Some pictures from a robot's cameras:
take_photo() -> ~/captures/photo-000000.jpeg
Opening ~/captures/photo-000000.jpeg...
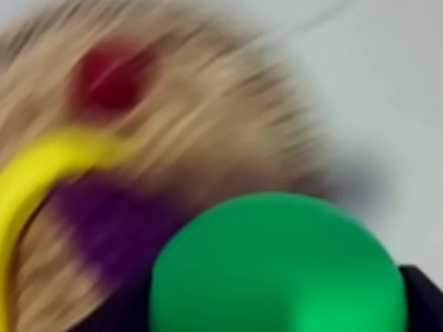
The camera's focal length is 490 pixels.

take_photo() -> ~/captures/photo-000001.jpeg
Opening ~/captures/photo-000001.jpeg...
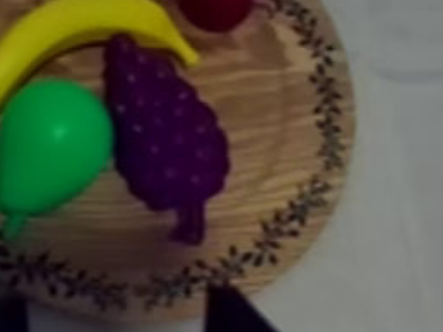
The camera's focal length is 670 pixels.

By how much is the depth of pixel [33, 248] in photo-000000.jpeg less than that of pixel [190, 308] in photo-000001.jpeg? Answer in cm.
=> 7.3
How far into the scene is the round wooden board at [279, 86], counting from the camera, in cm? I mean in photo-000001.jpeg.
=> 44.4
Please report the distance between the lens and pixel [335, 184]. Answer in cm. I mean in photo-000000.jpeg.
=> 31.8
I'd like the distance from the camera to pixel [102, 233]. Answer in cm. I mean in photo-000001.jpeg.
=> 38.1
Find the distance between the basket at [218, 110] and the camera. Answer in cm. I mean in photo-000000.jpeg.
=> 32.4
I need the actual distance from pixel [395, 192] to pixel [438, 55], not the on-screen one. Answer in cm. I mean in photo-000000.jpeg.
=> 11.4
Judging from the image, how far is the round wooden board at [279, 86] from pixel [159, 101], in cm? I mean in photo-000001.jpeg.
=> 10.6
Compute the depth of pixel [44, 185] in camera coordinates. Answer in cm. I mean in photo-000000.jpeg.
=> 29.3
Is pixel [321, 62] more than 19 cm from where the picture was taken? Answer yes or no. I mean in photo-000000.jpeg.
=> Yes.
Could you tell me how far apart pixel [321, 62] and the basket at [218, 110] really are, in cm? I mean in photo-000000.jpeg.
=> 8.2
